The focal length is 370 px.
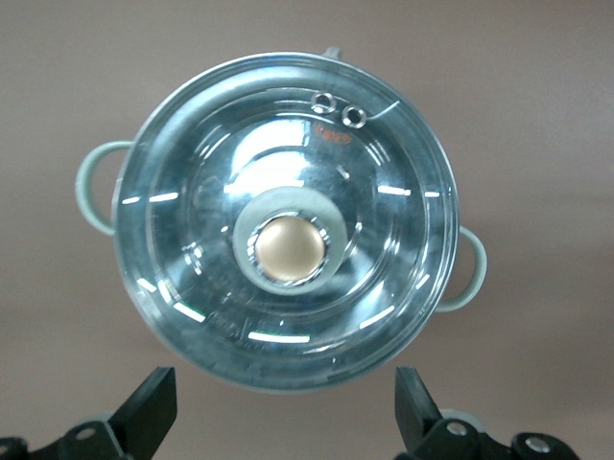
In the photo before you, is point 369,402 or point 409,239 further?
point 369,402

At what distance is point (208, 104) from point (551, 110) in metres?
0.359

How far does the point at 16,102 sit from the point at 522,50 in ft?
1.688

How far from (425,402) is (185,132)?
0.741 ft

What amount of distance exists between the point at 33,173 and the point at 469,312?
49.6cm

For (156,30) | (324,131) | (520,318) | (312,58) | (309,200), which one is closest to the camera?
(309,200)

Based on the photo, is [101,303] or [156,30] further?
[101,303]

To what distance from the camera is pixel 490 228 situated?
41.3 centimetres

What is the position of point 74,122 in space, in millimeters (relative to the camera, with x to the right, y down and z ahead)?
(-238, -113, 372)

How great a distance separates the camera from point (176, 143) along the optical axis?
0.261 m

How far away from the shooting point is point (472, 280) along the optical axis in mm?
300

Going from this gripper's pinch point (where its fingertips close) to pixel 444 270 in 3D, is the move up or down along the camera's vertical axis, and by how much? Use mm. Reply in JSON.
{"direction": "up", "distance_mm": 35}

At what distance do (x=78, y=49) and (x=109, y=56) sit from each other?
3.0 cm

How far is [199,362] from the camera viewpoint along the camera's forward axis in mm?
281

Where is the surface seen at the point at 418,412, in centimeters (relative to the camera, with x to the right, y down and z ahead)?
(3.4, 5.6, 11.5)

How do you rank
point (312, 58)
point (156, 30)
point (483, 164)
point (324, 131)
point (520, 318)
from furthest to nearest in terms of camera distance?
point (520, 318) > point (483, 164) > point (156, 30) > point (324, 131) > point (312, 58)

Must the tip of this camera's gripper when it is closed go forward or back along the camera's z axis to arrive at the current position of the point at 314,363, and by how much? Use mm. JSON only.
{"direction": "forward", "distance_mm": 136}

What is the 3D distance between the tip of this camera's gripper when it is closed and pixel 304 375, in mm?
140

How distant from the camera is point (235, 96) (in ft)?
0.834

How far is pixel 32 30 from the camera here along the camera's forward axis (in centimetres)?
35.5

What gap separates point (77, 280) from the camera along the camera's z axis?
0.400 m

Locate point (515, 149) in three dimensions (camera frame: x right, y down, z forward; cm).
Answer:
(22.3, -9.2, 40.0)

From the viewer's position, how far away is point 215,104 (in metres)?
0.254

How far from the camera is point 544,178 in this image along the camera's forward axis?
0.407m

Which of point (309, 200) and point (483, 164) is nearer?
point (309, 200)

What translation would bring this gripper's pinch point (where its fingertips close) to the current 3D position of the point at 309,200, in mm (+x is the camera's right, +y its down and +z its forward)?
(10, -82, 60)

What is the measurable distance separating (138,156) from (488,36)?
1.178ft
